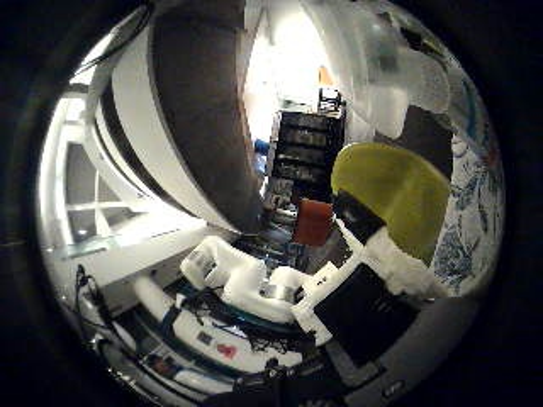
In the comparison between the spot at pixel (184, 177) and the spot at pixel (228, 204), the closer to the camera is the spot at pixel (184, 177).
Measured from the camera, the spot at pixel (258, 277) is 32 centimetres away.
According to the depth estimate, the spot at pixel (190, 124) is 129 centimetres from the camera.
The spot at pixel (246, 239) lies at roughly 531 centimetres from the camera.
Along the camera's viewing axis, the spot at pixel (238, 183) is 284 centimetres out.
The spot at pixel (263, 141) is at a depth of 319 centimetres.
